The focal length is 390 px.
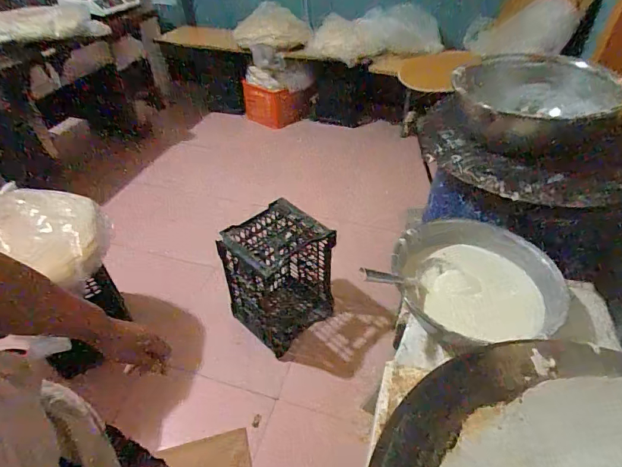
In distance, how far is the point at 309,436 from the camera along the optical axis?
129.5 cm

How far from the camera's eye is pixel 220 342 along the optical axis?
5.096ft

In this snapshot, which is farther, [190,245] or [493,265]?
[190,245]

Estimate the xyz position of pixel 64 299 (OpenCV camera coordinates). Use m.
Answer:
(-0.324, 0.086, 0.517)

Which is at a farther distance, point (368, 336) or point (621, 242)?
point (368, 336)

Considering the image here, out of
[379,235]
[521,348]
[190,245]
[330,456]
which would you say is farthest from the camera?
[190,245]

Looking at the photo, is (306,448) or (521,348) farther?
(306,448)

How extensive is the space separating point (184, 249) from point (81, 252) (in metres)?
0.702

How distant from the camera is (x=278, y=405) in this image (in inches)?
54.09

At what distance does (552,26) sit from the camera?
920mm

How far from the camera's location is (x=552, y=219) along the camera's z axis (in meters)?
1.023

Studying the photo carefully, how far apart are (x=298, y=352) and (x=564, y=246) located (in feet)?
3.178

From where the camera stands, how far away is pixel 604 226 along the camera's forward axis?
97.0cm

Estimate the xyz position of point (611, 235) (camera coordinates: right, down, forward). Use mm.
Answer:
(739, 5, 967)

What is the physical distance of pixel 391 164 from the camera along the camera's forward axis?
1.510 meters

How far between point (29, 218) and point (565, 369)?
1346mm

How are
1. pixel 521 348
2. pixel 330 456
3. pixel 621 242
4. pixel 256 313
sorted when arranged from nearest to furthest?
1. pixel 521 348
2. pixel 621 242
3. pixel 330 456
4. pixel 256 313

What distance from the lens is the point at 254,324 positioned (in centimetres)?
154.6

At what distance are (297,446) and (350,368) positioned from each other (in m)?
0.327

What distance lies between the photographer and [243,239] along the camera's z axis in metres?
1.379

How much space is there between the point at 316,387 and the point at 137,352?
0.925 metres

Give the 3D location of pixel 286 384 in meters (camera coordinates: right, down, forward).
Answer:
(-0.087, 0.547, 1.427)

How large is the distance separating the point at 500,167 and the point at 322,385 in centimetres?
93.0
